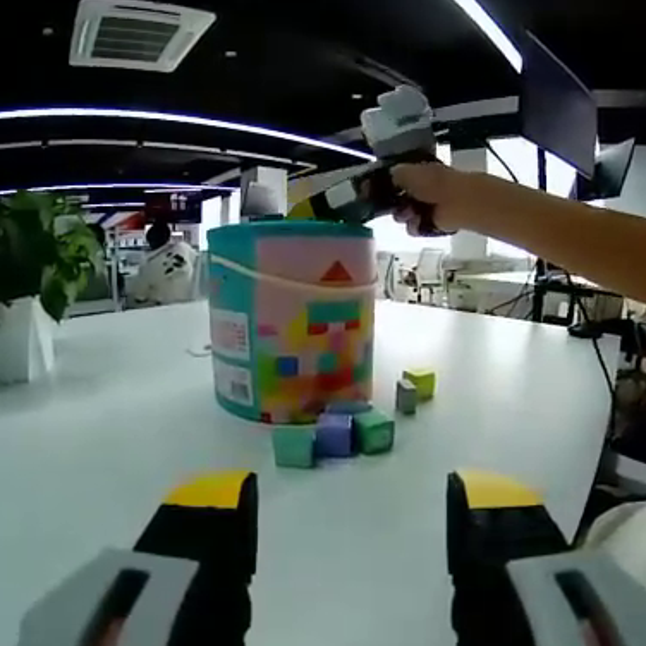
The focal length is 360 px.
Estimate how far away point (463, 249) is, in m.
4.747
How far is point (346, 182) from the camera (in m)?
0.334
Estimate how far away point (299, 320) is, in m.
0.341
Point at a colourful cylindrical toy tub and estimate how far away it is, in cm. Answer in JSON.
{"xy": [291, 282], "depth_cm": 33.1}
